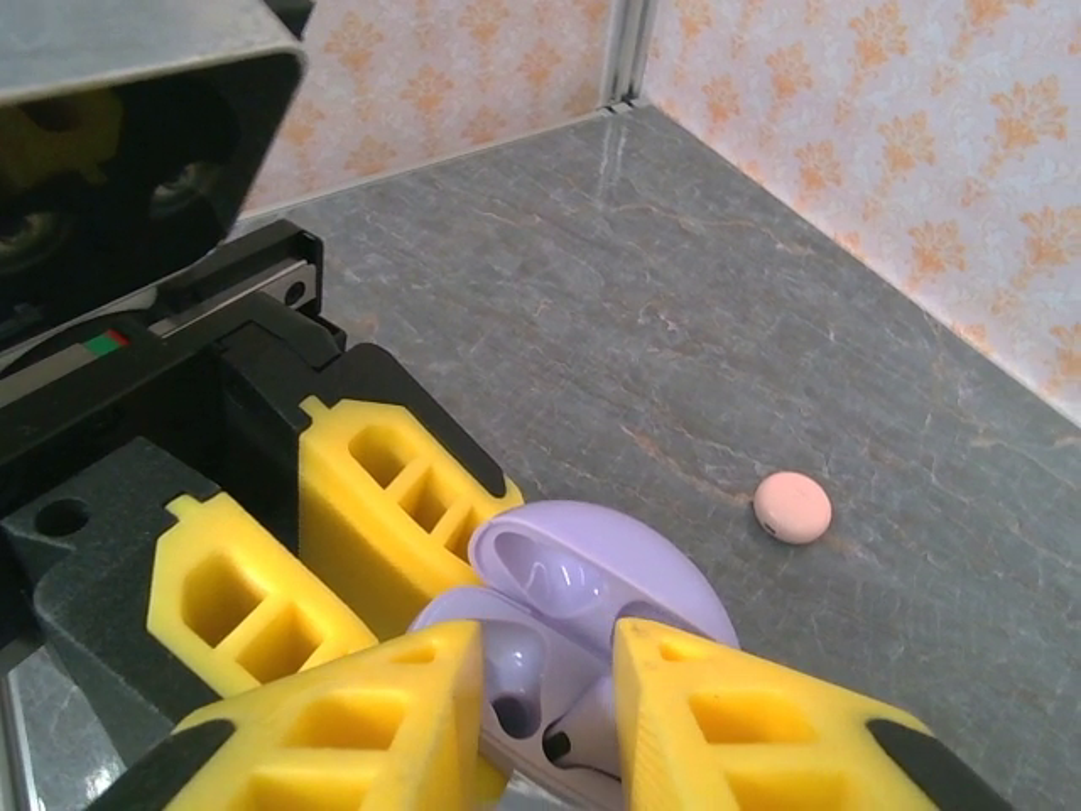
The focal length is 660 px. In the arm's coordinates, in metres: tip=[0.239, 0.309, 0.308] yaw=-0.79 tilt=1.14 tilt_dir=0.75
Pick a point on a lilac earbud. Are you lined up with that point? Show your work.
Lilac earbud: pixel (578, 737)
Spot straight below the gripper: (547, 659)
Error right in the image ≈ 0.005 m
Error up in the image ≈ -0.011 m
Image right, in the arm's axes = (cos(yaw), sin(yaw)) = (cos(-0.79), sin(-0.79)) = (0.704, -0.710)
Image up, in the arm's axes = (-sin(yaw), cos(yaw)) = (0.710, 0.704)
Move = error right · image right + error up · image up = 0.005 · (0.704, -0.710) + (-0.011) · (0.710, 0.704) = (-0.004, -0.011) m
Goal = tip + move = (0.239, 0.309) + (-0.004, -0.011) = (0.235, 0.298) m
Length of the move = √((-0.004)² + (-0.011)²) = 0.012 m
Lined up (within 0.02 m)? 0.012 < 0.02, so yes
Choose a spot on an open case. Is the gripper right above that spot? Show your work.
Open case: pixel (592, 566)
Spot straight below the gripper: (547, 659)
Error right in the image ≈ 0.007 m
Error up in the image ≈ 0.011 m
Image right, in the arm's axes = (cos(yaw), sin(yaw)) = (cos(-0.79), sin(-0.79)) = (0.704, -0.710)
Image up, in the arm's axes = (-sin(yaw), cos(yaw)) = (0.710, 0.704)
Move = error right · image right + error up · image up = 0.007 · (0.704, -0.710) + 0.011 · (0.710, 0.704) = (0.013, 0.003) m
Goal = tip + move = (0.239, 0.309) + (0.013, 0.003) = (0.252, 0.312) m
Length of the move = √(0.013² + 0.003²) = 0.013 m
Lined up (within 0.02 m)? 0.013 < 0.02, so yes
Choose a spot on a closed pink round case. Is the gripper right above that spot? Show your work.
Closed pink round case: pixel (793, 504)
Spot straight below the gripper: (547, 659)
Error right in the image ≈ 0.179 m
Error up in the image ≈ 0.188 m
Image right, in the arm's axes = (cos(yaw), sin(yaw)) = (cos(-0.79), sin(-0.79)) = (0.704, -0.710)
Image up, in the arm's axes = (-sin(yaw), cos(yaw)) = (0.710, 0.704)
Move = error right · image right + error up · image up = 0.179 · (0.704, -0.710) + 0.188 · (0.710, 0.704) = (0.259, 0.005) m
Goal = tip + move = (0.239, 0.309) + (0.259, 0.005) = (0.498, 0.314) m
Length of the move = √(0.259² + 0.005²) = 0.259 m
Lined up (within 0.02 m)? 0.259 ≥ 0.02, so no
